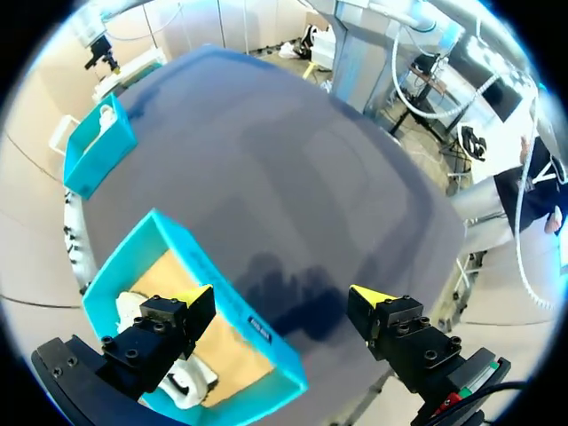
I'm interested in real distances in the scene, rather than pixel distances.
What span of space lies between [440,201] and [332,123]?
1.437ft

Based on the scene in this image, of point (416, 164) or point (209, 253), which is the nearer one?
point (209, 253)

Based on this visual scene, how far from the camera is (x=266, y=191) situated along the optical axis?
42.8 centimetres

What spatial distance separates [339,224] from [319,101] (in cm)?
42.9

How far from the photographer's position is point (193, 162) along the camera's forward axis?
0.447 m

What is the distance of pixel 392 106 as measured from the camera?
1710 millimetres

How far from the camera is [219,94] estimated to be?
1.782ft

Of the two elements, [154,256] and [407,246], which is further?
[407,246]

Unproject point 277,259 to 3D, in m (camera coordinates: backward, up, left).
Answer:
(-0.382, -0.087, 0.010)

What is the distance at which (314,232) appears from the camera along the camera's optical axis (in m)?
0.404

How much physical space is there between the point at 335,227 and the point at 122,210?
22.93 inches

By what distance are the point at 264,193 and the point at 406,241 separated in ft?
1.257

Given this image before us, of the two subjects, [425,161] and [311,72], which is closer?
[425,161]

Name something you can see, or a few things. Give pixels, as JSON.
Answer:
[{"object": "shoe", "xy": [134, 313]}]

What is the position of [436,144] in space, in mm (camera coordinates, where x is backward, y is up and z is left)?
(-1600, 902, -1895)

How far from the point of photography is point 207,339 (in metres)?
0.316

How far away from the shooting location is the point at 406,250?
399 millimetres

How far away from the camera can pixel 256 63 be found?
24.66 inches
